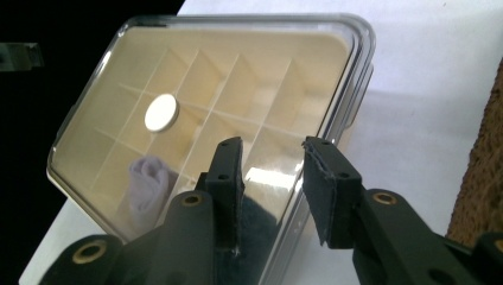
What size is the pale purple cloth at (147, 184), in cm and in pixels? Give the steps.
Real size ≈ 5.2 cm
Endpoints: (132, 216), (159, 161)
Size in the image = √((159 − 132)² + (216 − 161)²) = 61 px
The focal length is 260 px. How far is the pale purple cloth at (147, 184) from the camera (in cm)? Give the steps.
Distance = focal length × real size ÷ size in the image = 260 × 5.2 ÷ 61 = 22.2 cm
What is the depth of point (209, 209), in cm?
6.6
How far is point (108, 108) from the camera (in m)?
0.32
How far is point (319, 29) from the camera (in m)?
0.18
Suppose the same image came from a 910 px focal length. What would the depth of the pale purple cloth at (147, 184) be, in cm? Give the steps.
Distance = focal length × real size ÷ size in the image = 910 × 5.2 ÷ 61 = 77.6 cm
